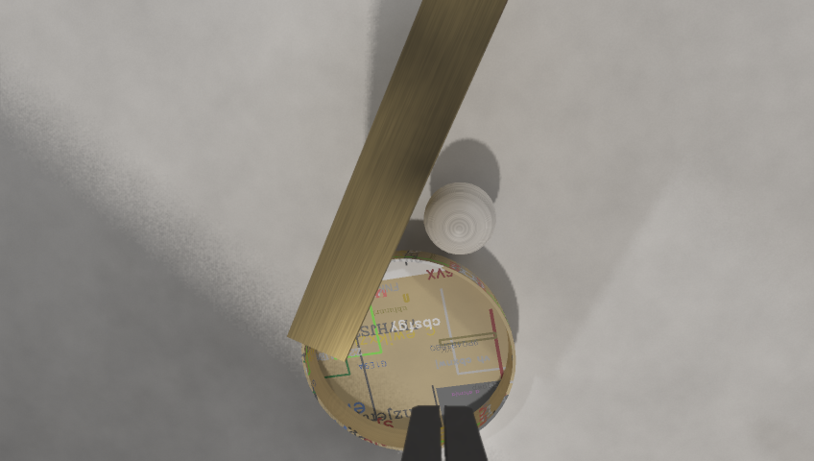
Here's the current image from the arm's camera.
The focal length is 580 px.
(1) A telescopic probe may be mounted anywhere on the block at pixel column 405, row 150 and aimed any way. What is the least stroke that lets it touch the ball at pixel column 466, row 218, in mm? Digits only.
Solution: 8
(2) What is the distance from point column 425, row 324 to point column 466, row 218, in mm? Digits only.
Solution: 94
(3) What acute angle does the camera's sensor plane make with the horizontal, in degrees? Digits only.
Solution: 18
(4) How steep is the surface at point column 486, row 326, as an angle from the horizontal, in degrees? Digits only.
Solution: 0
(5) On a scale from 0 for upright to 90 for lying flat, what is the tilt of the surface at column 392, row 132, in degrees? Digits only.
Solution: 90
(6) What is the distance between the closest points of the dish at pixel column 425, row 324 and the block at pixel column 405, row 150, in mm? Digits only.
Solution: 6
